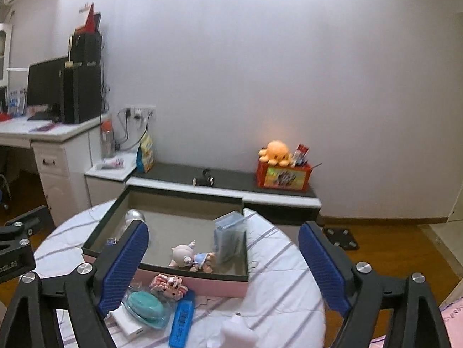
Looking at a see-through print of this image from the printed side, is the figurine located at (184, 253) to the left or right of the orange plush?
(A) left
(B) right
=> A
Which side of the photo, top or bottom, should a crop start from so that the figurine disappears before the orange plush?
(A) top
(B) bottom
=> B
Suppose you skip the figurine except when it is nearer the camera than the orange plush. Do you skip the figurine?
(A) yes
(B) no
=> B
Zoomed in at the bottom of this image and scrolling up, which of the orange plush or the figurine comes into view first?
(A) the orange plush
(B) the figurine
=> B
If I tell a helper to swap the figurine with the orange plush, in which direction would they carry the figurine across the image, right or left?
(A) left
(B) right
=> B
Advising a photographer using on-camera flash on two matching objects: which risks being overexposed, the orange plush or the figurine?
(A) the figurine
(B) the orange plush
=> A
